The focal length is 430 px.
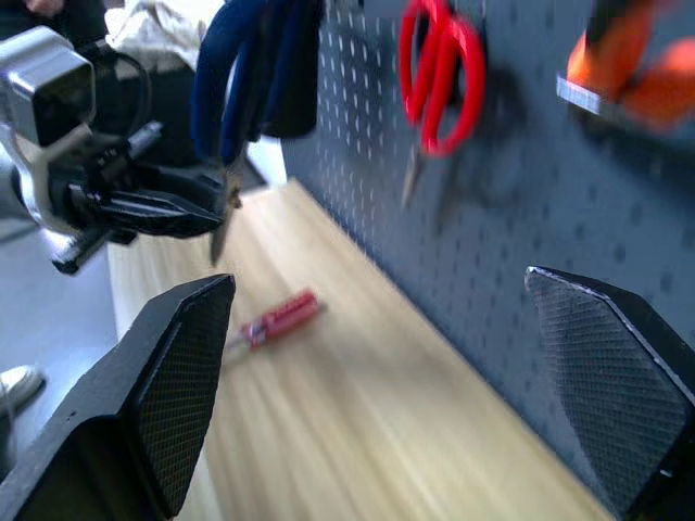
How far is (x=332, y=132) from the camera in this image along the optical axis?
1.663 ft

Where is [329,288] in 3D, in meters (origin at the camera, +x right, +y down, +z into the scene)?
(-0.015, 0.031, 0.475)

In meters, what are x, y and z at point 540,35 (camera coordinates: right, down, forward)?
(0.097, -0.111, 0.211)

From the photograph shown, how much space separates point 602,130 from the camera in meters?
0.196

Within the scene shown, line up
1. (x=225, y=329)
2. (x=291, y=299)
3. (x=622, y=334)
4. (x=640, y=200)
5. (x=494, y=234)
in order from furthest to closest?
(x=291, y=299) > (x=494, y=234) > (x=640, y=200) > (x=225, y=329) > (x=622, y=334)

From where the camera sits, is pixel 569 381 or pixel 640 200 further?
pixel 640 200

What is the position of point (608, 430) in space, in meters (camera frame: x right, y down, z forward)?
(0.046, 0.029, 0.074)

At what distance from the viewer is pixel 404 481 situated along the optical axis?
0.993ft

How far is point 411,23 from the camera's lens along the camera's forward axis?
0.264 meters

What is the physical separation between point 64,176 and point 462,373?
329 mm

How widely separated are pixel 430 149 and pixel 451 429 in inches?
8.33

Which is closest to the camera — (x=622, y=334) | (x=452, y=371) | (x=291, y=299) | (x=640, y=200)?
(x=622, y=334)

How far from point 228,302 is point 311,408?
0.283 meters

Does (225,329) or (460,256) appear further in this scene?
(460,256)

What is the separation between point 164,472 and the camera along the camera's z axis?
0.066m

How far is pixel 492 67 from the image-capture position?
24.3 centimetres

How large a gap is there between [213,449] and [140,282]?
0.266 metres

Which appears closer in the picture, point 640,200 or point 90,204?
point 640,200

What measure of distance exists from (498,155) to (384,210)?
193mm

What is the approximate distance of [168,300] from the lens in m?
0.078

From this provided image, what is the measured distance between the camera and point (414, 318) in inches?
16.82

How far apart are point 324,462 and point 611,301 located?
0.955 ft

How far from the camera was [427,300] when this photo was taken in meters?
0.429
